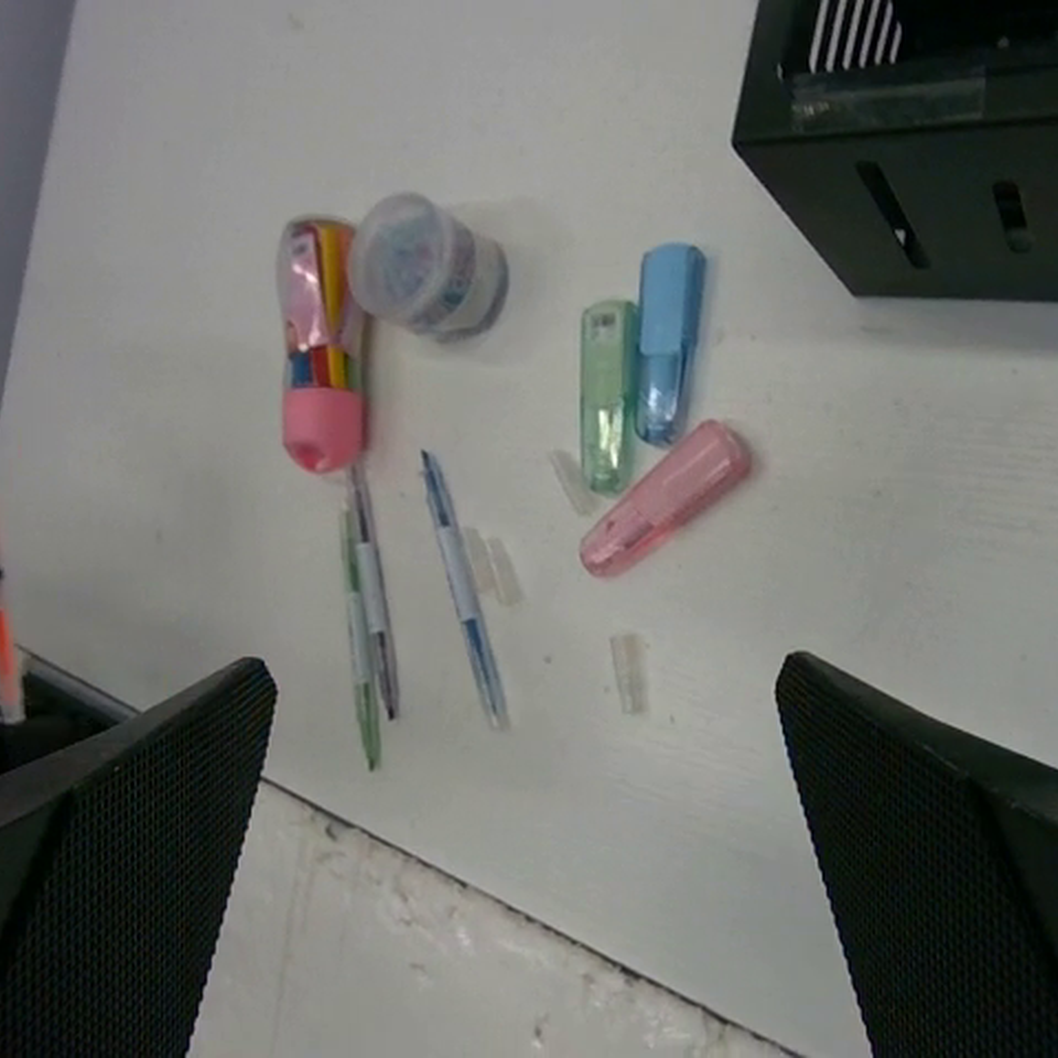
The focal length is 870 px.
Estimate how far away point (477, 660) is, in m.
0.421
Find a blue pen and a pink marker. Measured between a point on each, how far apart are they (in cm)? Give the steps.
Blue pen: pixel (675, 270), depth: about 36.4 cm
Pink marker: pixel (708, 461), depth: about 34.9 cm
Offset in the image plane: about 8.3 cm
Depth offset = 36.4 - 34.9 = 1.5 cm
Distance = sqrt(offset in the image plane^2 + depth offset^2) = sqrt(8.3^2 + 1.5^2) = 8.4 cm
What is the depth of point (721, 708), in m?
0.349
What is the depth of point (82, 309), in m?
0.666
